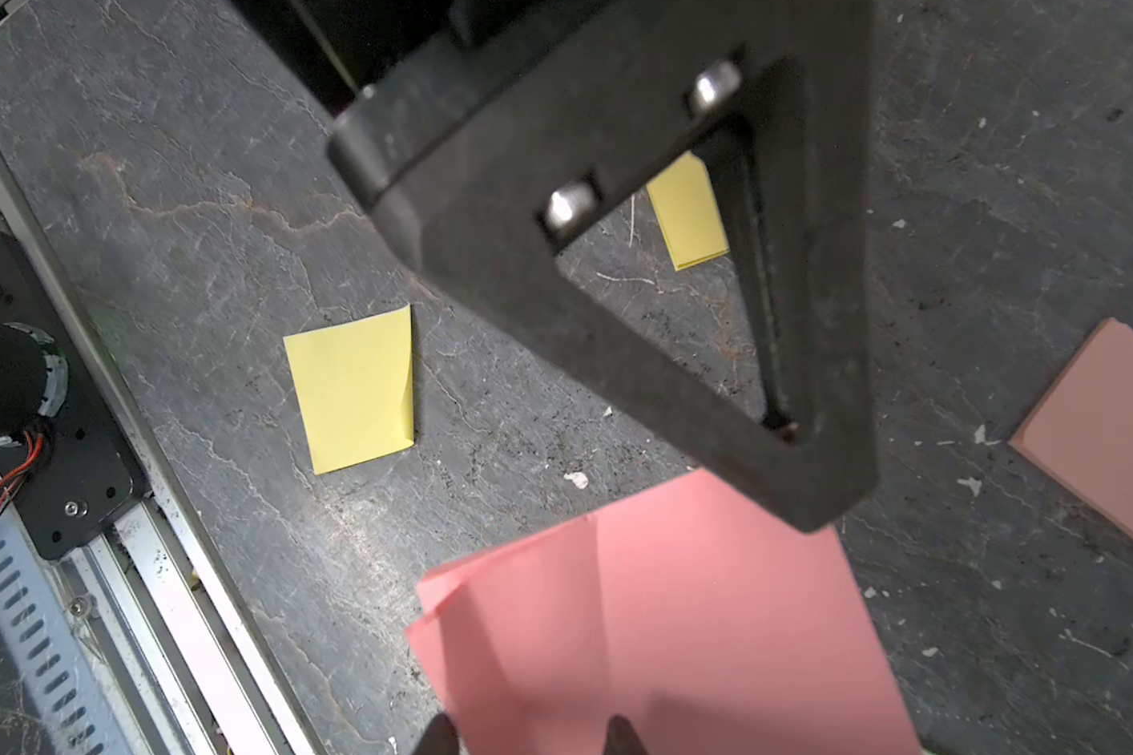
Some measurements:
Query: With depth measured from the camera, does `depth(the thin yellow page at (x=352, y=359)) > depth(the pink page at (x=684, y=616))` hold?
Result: yes
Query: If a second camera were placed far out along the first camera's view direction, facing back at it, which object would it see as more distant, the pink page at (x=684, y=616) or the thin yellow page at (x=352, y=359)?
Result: the pink page
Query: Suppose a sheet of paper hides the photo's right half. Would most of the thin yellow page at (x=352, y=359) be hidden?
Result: no
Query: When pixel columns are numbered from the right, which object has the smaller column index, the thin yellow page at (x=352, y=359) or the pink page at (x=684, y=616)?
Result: the pink page
